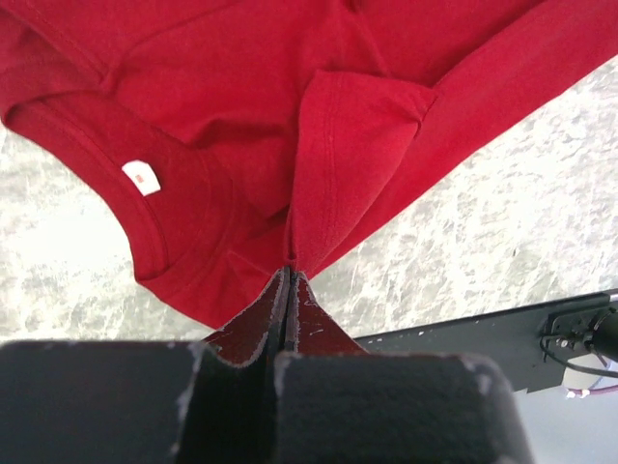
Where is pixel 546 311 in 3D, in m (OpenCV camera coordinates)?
(0.307, 0.099, 0.482)

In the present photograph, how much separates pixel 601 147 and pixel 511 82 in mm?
176

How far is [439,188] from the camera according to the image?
1.249 feet

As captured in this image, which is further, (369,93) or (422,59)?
(422,59)

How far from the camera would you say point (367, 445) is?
0.029 metres

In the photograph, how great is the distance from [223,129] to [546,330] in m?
0.474

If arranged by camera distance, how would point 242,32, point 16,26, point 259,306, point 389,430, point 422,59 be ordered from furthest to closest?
point 422,59 → point 242,32 → point 16,26 → point 259,306 → point 389,430

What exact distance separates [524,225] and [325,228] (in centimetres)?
30.4

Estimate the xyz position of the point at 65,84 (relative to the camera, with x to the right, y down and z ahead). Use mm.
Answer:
(-162, -100, 250)

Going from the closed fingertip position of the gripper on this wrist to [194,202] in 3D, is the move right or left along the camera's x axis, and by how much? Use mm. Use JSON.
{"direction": "left", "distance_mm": 84}

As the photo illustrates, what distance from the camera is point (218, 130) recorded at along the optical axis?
27.9cm

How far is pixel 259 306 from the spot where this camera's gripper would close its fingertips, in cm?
4.7

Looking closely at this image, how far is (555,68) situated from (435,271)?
0.790 ft

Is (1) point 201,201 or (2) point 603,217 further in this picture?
(2) point 603,217

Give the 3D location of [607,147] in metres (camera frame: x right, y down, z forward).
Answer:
(0.362, -0.105, 0.450)

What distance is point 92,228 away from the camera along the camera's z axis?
28.2 centimetres

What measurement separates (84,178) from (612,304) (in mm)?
656

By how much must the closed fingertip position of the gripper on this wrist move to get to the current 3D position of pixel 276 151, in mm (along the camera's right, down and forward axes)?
(-18, -83, 146)

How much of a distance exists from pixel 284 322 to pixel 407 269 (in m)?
0.317

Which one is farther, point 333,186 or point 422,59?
point 422,59

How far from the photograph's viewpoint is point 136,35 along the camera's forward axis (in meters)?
0.255

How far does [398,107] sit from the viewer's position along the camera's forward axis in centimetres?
29.4

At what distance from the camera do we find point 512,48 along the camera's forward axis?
1.142 feet

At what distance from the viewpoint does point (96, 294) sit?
0.294 meters

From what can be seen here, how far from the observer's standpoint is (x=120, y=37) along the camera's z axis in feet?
0.820

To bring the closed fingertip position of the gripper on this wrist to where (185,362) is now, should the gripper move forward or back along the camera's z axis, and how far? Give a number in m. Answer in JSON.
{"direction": "back", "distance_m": 0.115}

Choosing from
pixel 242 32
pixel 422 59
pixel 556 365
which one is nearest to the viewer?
pixel 242 32
